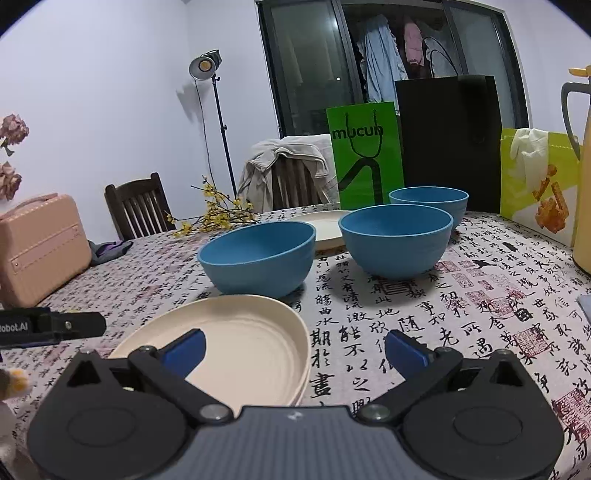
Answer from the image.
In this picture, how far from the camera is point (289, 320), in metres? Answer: About 0.244 metres from the camera.
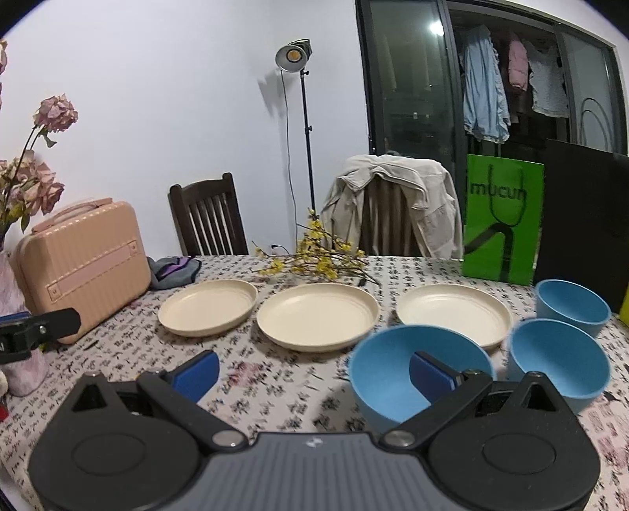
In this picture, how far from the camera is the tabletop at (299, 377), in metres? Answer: About 0.380 metres from the camera.
